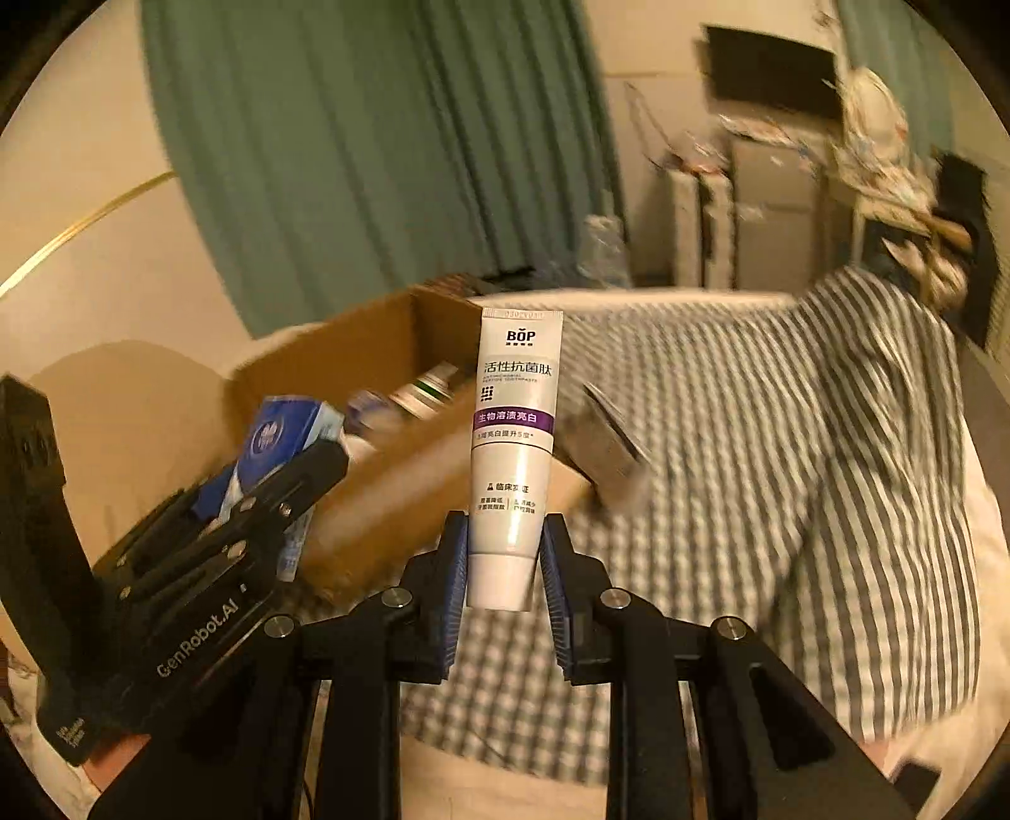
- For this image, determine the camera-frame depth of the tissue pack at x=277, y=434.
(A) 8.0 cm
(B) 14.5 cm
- (B) 14.5 cm
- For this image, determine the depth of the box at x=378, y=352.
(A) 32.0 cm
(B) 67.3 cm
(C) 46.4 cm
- (C) 46.4 cm
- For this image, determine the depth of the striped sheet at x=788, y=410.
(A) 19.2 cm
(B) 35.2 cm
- (B) 35.2 cm
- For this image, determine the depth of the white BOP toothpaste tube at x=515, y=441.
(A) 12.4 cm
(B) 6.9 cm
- (A) 12.4 cm
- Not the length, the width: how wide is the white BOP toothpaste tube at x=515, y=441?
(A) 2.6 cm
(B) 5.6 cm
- (A) 2.6 cm
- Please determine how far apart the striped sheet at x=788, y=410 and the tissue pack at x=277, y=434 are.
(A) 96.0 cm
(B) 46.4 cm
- (B) 46.4 cm
